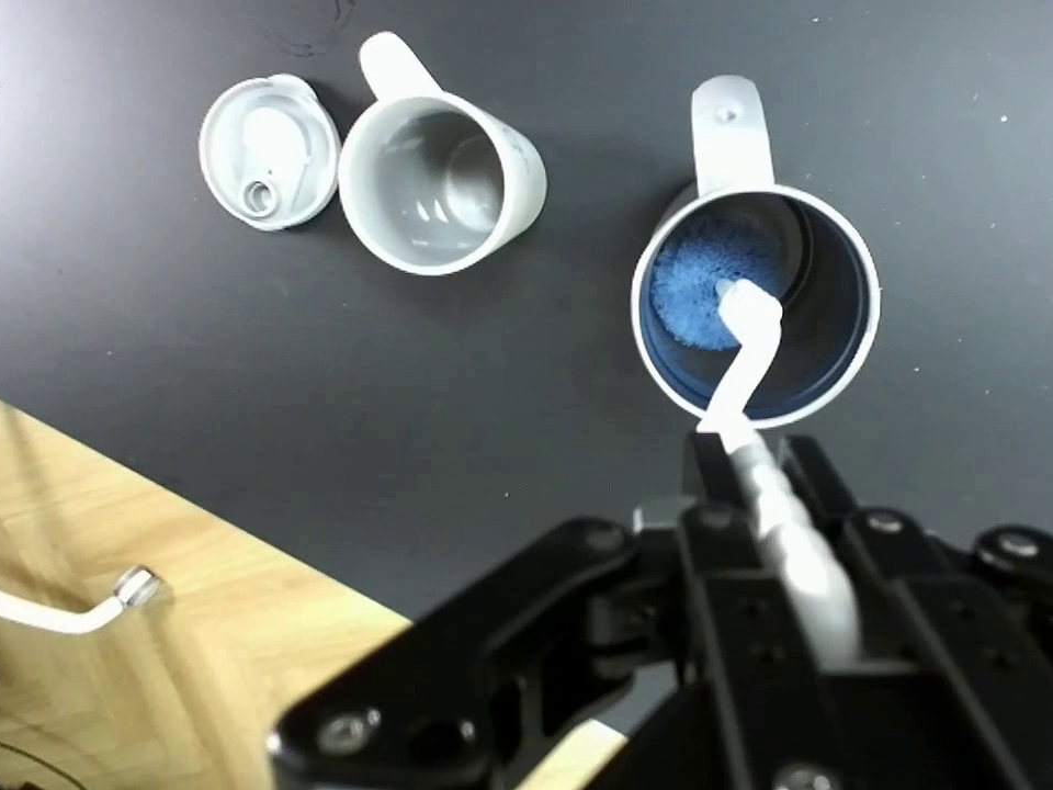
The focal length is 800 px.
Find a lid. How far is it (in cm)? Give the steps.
Pixel: (268, 138)
Opposite edges: (235, 85), (303, 220)
Span in pixels = sqrt((303 - 235)**2 + (220 - 85)**2) = 151 px
Real span ~ 8.9 cm
Depth = focal length * real span / span in pixels = 800 * 8.9 / 151 = 47.2 cm
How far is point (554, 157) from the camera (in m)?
0.50
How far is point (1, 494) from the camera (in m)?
1.50
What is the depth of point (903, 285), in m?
0.49
